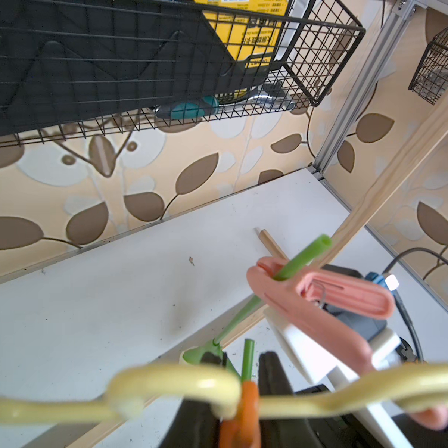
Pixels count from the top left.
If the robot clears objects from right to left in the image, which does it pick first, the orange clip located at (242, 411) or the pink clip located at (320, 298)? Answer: The pink clip.
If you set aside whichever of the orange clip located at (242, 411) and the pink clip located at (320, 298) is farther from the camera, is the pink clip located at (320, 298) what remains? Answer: No.
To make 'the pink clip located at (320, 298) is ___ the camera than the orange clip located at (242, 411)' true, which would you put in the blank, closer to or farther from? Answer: Farther from.
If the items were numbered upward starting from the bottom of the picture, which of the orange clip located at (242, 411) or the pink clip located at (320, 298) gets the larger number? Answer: The pink clip.
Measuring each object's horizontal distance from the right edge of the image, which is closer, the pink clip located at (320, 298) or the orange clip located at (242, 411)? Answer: The pink clip.
